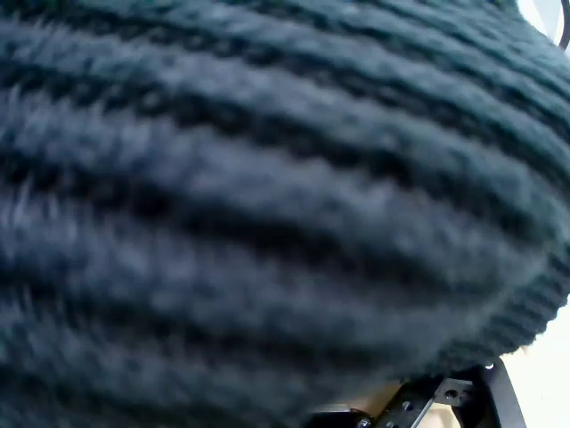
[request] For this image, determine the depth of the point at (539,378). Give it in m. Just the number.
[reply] 0.202
